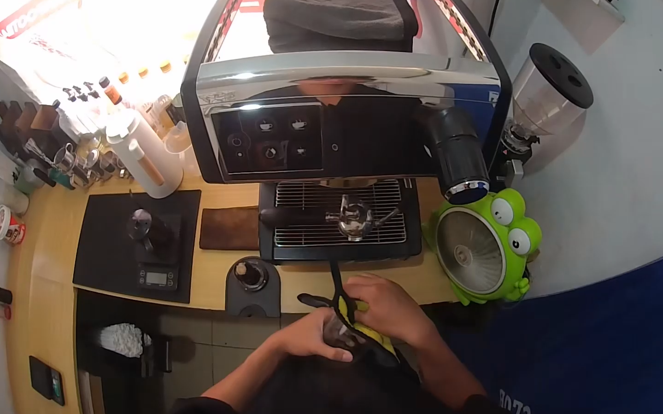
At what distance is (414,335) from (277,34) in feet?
1.29

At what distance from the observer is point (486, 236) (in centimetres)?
45.0

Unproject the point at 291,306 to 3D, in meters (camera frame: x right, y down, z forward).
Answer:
(-0.087, 0.221, 0.596)

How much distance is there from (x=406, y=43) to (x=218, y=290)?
1.981 feet

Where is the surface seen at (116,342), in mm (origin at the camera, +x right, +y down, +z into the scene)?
(-734, 486, 684)

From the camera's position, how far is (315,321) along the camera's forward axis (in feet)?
1.39

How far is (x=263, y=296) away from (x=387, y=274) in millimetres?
293

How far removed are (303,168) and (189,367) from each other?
1.64 metres

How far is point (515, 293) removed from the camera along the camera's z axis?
42.5 cm

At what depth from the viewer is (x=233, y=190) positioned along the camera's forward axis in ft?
2.29

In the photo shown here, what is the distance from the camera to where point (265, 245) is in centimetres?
51.6

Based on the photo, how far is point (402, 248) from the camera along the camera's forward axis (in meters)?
0.52

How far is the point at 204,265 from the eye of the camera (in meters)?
0.62

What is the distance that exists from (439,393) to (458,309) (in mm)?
492

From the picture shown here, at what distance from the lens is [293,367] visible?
0.39m

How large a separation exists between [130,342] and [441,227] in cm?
104.7

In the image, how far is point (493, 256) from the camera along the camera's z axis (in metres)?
0.44

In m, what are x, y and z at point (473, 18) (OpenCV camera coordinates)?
(0.162, -0.208, 0.235)
